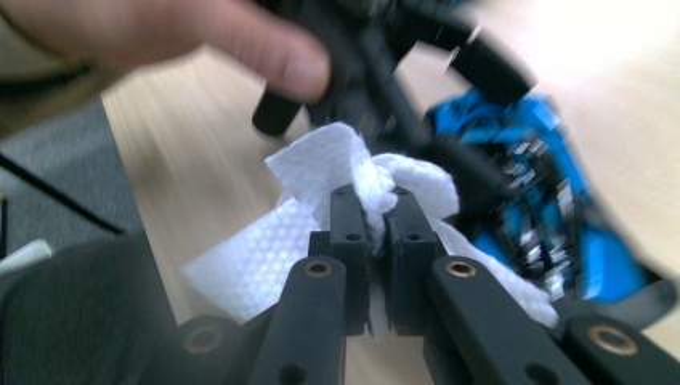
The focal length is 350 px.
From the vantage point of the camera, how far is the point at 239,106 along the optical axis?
0.857 ft

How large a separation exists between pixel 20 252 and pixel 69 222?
171 millimetres

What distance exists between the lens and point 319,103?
13.8cm

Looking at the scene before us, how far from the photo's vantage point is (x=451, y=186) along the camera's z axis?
0.347 ft

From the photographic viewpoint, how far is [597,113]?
209 mm

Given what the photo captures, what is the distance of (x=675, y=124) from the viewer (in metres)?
0.20

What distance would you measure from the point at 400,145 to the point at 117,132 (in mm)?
239

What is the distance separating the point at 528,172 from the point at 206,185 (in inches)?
6.94

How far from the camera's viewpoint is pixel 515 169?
0.486 feet

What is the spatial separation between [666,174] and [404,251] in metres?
0.19

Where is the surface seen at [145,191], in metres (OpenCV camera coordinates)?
(-0.124, 0.000, 0.221)

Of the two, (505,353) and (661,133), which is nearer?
(505,353)

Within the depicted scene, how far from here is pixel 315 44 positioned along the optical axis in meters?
0.13

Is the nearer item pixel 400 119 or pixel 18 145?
pixel 400 119

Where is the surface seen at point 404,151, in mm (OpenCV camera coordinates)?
(23, -14, 125)

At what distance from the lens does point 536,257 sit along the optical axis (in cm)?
12.9

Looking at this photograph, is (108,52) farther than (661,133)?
No
